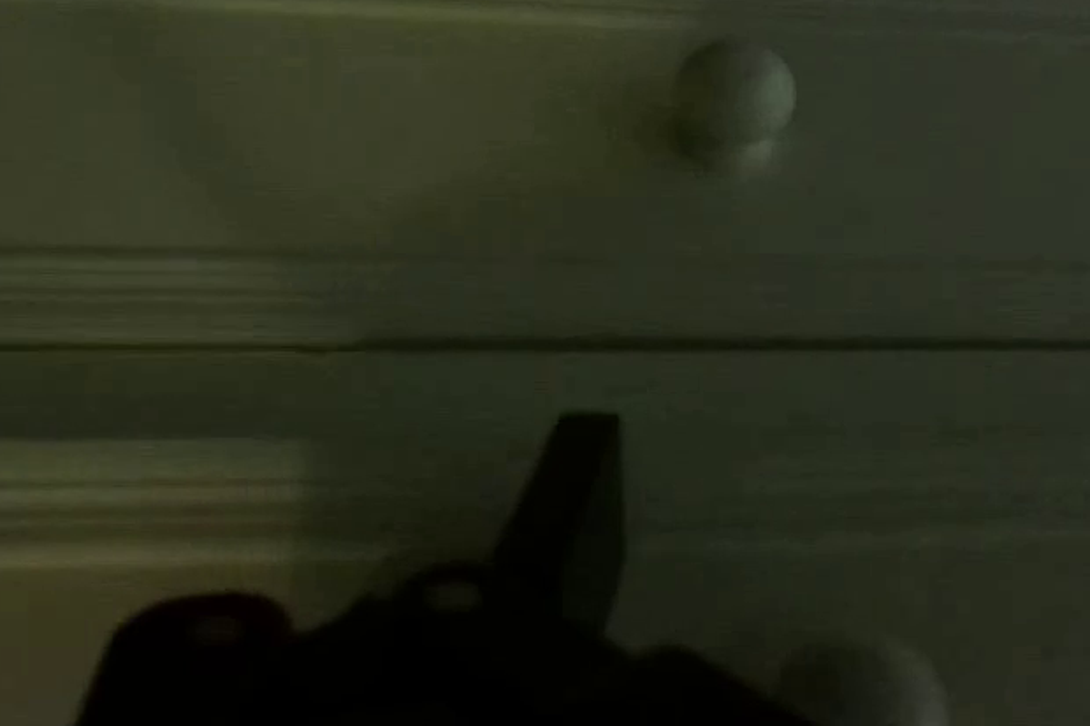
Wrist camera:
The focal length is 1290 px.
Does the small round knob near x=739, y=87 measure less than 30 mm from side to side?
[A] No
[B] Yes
B
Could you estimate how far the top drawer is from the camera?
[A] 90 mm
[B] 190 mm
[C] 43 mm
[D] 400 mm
B
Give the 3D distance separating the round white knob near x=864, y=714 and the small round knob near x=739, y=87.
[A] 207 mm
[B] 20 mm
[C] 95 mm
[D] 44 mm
C
